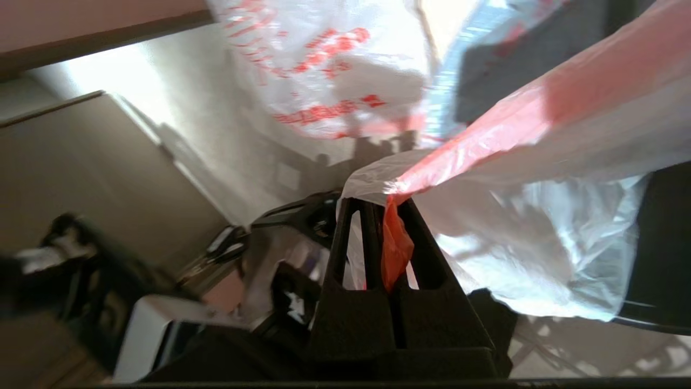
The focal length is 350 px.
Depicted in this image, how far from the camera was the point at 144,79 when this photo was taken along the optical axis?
3.422ft

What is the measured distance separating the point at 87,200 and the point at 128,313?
79.6cm

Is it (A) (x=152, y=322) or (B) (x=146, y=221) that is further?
(B) (x=146, y=221)

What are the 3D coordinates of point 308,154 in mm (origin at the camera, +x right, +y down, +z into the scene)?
(-82, -87, 776)

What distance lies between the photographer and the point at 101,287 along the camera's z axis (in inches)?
18.09

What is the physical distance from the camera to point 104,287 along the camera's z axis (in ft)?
1.495

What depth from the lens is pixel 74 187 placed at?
40.42 inches

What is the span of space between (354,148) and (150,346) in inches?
18.05

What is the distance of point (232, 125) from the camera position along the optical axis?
89.2 cm

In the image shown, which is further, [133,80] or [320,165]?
[133,80]

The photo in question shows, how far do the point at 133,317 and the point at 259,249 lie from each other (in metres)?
0.215

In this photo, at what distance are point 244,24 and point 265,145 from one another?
34.4 centimetres

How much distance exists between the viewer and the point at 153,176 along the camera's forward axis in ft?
3.772

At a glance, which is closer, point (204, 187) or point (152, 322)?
point (152, 322)

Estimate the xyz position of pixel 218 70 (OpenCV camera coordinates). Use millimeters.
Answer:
(-296, -287, 813)

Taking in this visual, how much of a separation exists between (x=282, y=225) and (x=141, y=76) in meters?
0.862

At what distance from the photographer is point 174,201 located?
45.35 inches

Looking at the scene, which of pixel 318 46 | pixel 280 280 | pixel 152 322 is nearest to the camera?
pixel 152 322

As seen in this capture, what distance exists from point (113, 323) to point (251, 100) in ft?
1.729

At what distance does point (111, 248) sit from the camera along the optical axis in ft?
1.516

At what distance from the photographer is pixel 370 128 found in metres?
0.605

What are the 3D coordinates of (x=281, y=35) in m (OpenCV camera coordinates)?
(-0.094, -0.232, 0.512)

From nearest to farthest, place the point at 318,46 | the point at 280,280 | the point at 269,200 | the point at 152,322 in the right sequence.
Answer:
the point at 152,322 → the point at 318,46 → the point at 280,280 → the point at 269,200
